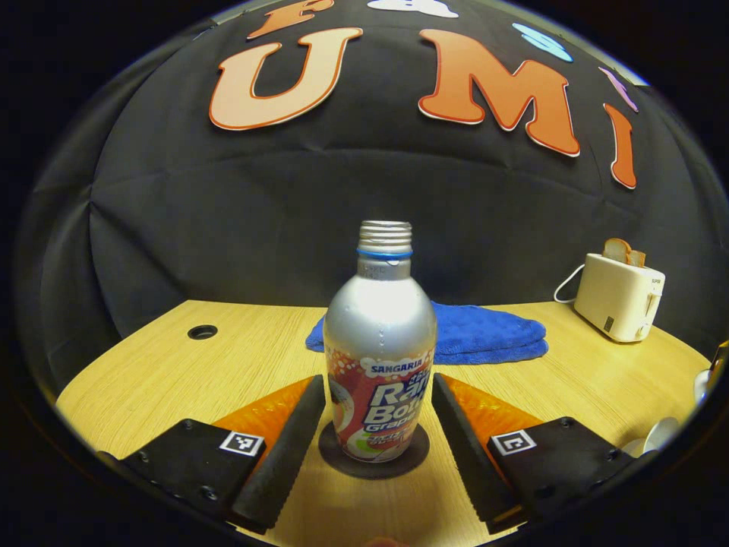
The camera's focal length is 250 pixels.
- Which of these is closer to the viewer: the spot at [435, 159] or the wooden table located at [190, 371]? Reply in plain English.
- Out of the spot at [435, 159] and the wooden table located at [190, 371], closest to the camera is the wooden table located at [190, 371].
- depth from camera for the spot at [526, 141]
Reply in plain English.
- The range from the camera to the spot at [526, 141] is 30.6cm.
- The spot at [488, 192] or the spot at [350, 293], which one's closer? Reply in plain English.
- The nearer to the camera, of the spot at [350, 293] and the spot at [488, 192], is the spot at [350, 293].
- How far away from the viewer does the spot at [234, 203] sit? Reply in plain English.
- The image puts the spot at [234, 203] at a depth of 34.0cm.
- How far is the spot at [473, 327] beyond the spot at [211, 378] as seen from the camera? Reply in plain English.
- With the spot at [211, 378] set to zero depth, the spot at [473, 327] sits at 8.3cm.
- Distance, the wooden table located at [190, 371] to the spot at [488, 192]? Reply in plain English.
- The wooden table located at [190, 371] and the spot at [488, 192] sit about 51.9cm from each other.
